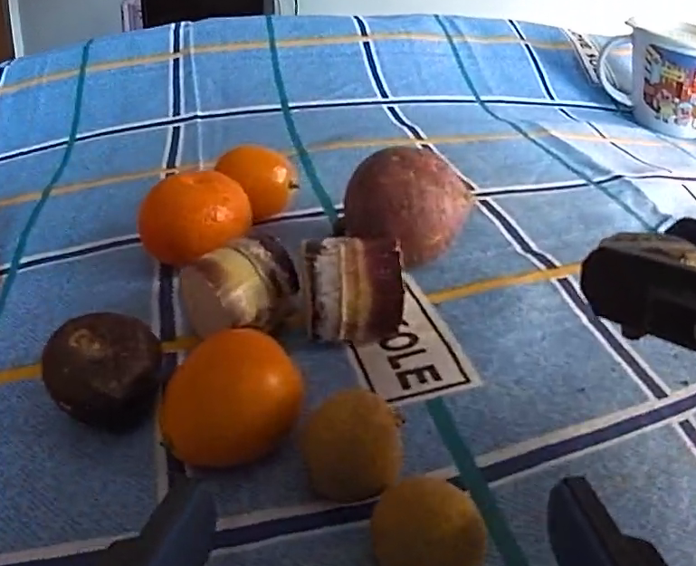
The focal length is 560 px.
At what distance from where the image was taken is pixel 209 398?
132 mm

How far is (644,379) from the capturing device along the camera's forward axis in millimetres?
171

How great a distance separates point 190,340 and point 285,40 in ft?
1.071

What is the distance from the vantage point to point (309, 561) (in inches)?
4.68

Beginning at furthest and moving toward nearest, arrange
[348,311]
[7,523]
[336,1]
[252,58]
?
[336,1], [252,58], [348,311], [7,523]

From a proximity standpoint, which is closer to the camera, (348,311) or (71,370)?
(71,370)

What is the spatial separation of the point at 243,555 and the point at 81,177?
0.878ft

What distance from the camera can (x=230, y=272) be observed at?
0.171m

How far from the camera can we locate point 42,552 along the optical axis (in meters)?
0.115

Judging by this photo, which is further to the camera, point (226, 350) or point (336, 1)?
point (336, 1)

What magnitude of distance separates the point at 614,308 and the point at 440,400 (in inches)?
2.47

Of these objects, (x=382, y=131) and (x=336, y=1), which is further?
(x=336, y=1)

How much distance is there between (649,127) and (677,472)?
397 millimetres

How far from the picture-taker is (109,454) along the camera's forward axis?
0.473 feet

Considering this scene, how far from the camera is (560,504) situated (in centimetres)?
9.3

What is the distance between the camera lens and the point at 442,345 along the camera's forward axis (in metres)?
0.185

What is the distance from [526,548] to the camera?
12.1 cm

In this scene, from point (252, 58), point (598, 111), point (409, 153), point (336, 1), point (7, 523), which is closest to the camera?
point (7, 523)

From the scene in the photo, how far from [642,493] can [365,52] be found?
1.302 ft

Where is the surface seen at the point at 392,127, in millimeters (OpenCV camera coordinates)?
(29, -107, 368)

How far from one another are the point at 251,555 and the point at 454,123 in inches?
12.99

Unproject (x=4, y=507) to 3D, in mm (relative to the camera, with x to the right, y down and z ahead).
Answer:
(-99, 60, 126)

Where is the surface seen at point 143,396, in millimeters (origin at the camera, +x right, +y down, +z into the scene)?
(-60, 32, 151)
